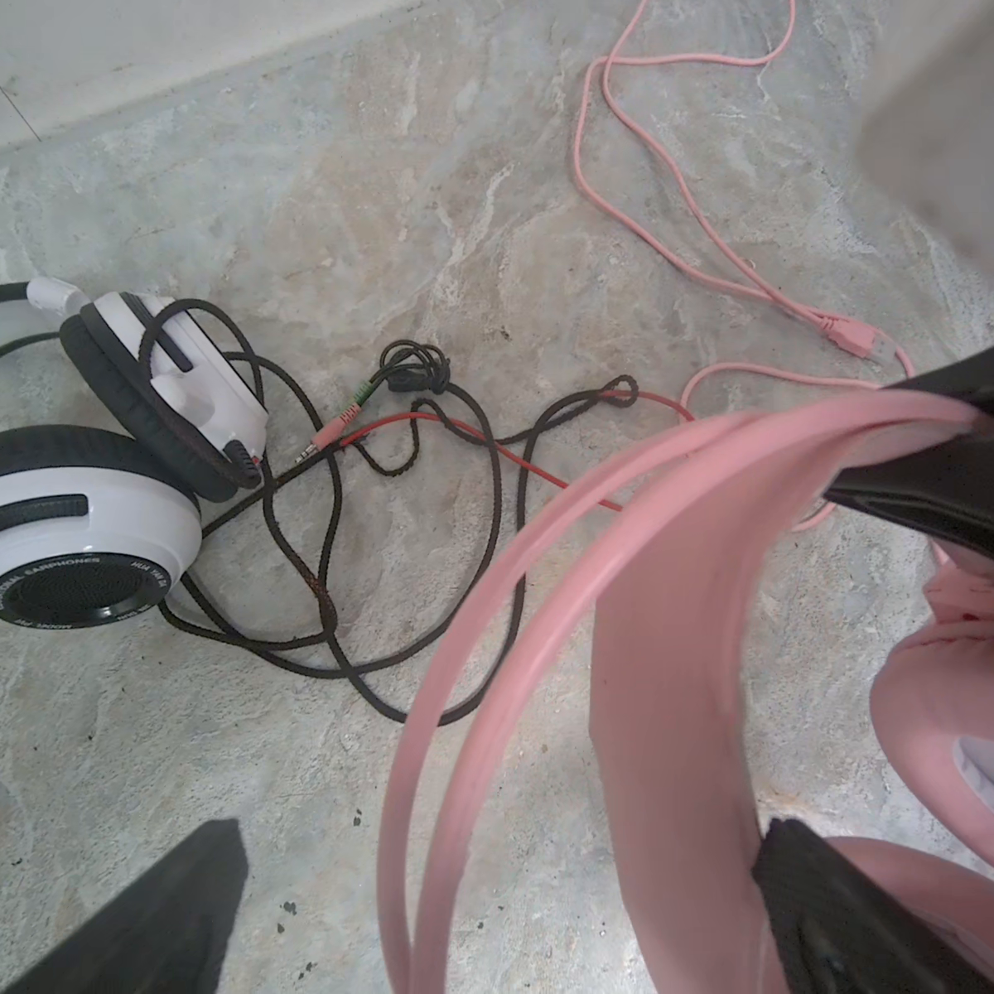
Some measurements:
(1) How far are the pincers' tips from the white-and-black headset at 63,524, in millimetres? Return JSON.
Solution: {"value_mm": 223}
